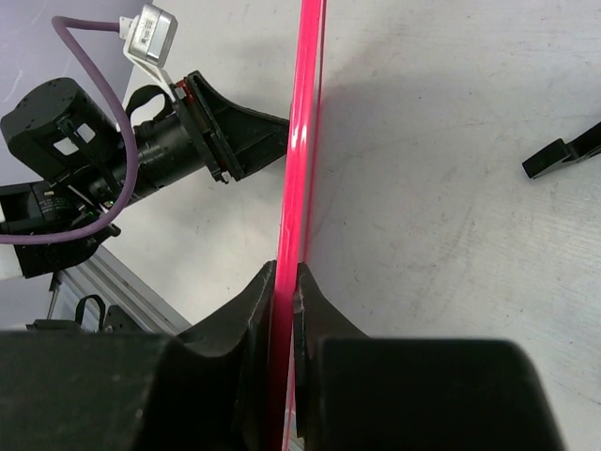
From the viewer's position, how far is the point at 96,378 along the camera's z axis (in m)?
0.04

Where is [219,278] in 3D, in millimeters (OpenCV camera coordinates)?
(-102, 60, 463)

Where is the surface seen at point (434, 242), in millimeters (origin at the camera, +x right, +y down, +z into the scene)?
(114, 10, 313)

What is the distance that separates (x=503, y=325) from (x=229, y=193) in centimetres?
33.3

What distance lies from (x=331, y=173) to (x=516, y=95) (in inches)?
6.86

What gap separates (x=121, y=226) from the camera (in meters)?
0.62

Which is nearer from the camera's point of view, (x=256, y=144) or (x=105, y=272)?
(x=256, y=144)

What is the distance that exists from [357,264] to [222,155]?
162 mm

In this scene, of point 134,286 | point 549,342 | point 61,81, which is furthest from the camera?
point 134,286

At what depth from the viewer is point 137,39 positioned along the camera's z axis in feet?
0.96

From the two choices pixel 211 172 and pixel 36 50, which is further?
pixel 36 50

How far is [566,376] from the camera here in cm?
25.0

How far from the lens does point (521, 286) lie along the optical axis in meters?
0.27

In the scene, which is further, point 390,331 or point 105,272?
point 105,272

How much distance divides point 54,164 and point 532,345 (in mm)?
391

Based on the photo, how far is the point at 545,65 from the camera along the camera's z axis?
0.28 metres

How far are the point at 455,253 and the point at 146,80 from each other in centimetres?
57.5

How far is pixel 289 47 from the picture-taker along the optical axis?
437 millimetres

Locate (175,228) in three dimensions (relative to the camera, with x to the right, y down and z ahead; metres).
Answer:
(-0.180, -0.003, 0.527)

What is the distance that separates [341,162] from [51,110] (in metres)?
0.25

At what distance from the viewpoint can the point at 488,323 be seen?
11.09 inches

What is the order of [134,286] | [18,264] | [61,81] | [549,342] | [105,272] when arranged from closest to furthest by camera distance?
[549,342], [61,81], [18,264], [134,286], [105,272]

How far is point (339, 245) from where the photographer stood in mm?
367
